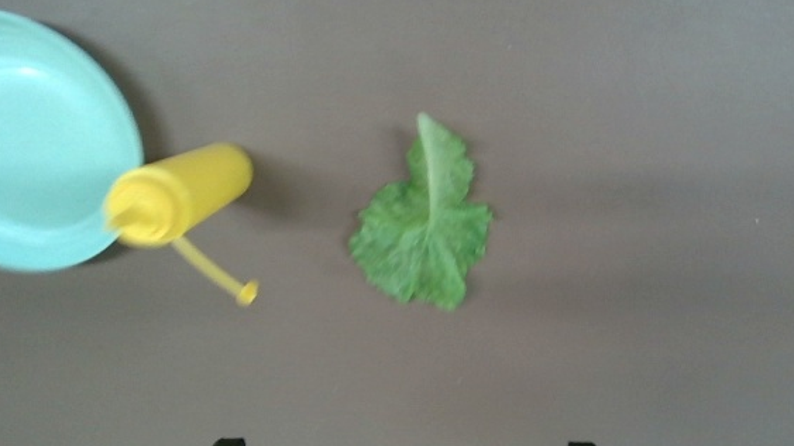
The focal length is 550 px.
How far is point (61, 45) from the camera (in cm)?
40.4
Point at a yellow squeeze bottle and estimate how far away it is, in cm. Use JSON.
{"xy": [157, 201], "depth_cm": 31.5}
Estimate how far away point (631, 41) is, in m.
0.44
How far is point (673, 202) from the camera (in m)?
0.49
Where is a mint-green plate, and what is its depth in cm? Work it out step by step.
Position in the image: (66, 137)
Edge pixels: (67, 40), (67, 266)
Size in the image = 266 − 40 = 226 px
Physical size ≈ 18.0 cm
Depth = focal length × physical size / size in the image = 550 × 18.0 / 226 = 43.8 cm
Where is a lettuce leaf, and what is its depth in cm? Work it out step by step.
Position in the image: (418, 243)
Edge pixels: (388, 293), (470, 160)
Size in the image = √((470 − 388)² + (293 − 160)²) = 156 px
Physical size ≈ 14.0 cm
Depth = focal length × physical size / size in the image = 550 × 14.0 / 156 = 49.4 cm
